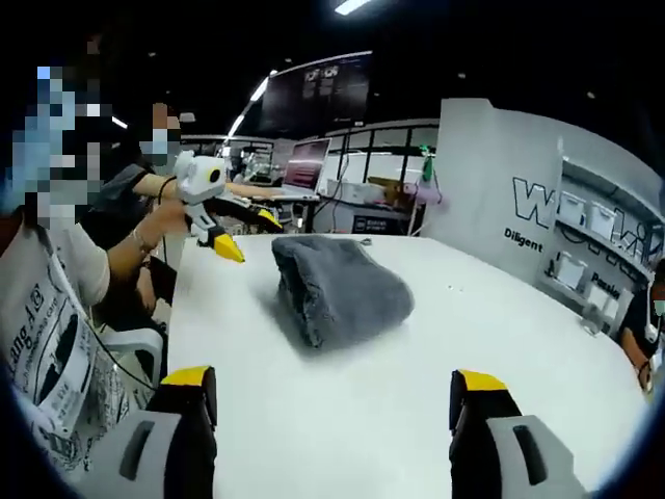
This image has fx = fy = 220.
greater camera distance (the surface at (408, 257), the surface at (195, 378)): surface at (408, 257)
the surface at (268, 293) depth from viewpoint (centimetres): 35.0
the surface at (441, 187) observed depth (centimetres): 238.2
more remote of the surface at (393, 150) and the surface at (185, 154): surface at (393, 150)
